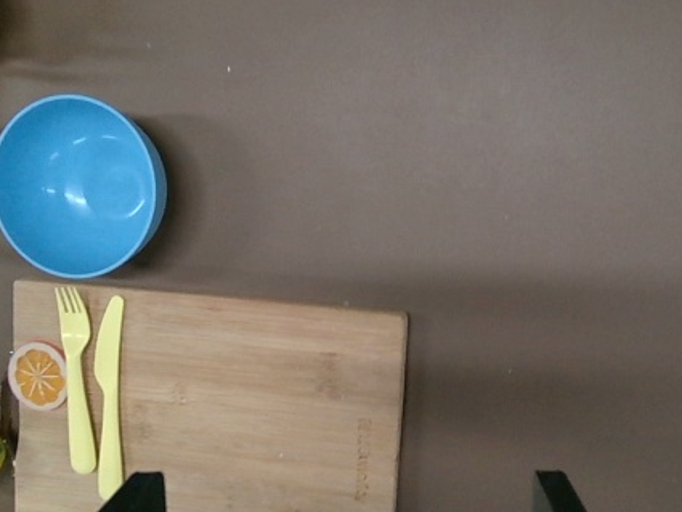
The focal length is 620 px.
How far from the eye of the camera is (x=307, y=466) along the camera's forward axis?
0.496 meters

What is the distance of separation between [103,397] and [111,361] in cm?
3.2

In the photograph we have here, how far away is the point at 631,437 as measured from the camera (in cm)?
45.2

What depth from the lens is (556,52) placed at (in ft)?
1.432

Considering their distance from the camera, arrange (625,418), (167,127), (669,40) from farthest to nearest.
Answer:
(167,127) > (625,418) > (669,40)

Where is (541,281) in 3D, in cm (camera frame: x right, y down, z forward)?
(15.0, 1.9, 45.5)

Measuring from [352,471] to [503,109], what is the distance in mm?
300

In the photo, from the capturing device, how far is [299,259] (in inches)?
19.48

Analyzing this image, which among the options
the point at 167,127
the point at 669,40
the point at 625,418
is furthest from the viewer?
the point at 167,127

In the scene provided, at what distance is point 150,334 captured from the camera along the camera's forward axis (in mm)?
513

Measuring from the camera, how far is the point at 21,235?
49.0cm

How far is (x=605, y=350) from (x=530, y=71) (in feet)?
0.702

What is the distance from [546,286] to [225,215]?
0.840 feet

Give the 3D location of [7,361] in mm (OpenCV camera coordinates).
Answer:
(-289, 92, 562)

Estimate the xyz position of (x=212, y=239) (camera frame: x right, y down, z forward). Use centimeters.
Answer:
(-10.2, -1.3, 50.9)

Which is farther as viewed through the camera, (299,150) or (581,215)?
(299,150)

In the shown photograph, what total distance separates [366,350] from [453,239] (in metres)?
0.107

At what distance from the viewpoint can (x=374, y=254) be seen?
481 millimetres

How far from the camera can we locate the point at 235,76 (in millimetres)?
491

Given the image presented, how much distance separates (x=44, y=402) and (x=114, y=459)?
0.252 ft

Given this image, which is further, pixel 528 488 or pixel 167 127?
pixel 167 127

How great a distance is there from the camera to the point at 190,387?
1.675ft

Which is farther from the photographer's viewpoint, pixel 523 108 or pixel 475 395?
pixel 475 395
